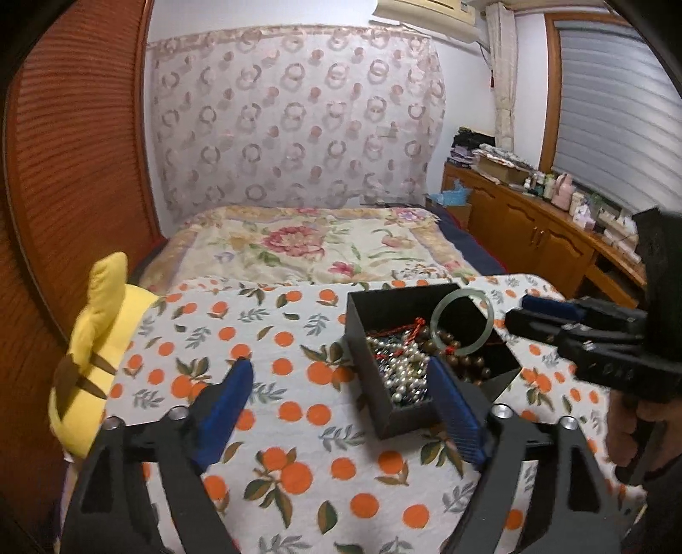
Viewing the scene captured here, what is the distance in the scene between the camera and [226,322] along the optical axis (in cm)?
28.6

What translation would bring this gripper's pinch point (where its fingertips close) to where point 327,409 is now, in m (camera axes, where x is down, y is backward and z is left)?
(0.068, -0.080, 0.011)

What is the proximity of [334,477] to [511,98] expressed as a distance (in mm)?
2481

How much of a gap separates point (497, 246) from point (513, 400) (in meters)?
1.666

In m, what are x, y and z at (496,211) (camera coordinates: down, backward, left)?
(-0.545, -1.519, -1.073)

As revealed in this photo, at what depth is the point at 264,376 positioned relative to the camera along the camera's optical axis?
0.764ft

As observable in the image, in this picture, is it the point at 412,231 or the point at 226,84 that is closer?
the point at 412,231

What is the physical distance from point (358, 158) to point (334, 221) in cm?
95.2

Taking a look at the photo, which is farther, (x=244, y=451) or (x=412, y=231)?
(x=412, y=231)

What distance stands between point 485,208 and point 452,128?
2.765 feet

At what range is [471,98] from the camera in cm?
163.4

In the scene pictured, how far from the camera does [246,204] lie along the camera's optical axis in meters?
1.914

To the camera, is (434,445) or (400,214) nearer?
(434,445)

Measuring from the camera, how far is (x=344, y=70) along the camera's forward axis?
1436mm

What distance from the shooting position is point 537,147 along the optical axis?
53.53 inches

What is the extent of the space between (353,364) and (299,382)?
56 mm

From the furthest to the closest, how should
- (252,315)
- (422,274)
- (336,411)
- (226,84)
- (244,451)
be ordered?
(226,84), (422,274), (252,315), (336,411), (244,451)

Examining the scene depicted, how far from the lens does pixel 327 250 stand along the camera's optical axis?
40.26 inches

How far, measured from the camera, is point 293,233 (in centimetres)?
113.7

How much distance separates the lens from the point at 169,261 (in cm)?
81.0

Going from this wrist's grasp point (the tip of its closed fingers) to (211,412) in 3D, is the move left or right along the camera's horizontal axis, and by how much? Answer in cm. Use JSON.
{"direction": "left", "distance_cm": 4.2}

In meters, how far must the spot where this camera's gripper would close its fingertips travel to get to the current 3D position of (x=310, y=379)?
0.118

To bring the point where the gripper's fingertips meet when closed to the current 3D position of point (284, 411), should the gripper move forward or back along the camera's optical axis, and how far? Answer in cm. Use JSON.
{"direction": "forward", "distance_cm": 7.4}

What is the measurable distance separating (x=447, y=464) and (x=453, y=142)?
2432mm

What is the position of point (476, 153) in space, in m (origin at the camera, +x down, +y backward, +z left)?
(-1.059, -1.634, -1.056)

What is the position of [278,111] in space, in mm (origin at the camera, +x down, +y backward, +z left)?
(-1303, -1546, 451)

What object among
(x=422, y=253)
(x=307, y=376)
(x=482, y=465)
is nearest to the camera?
(x=482, y=465)
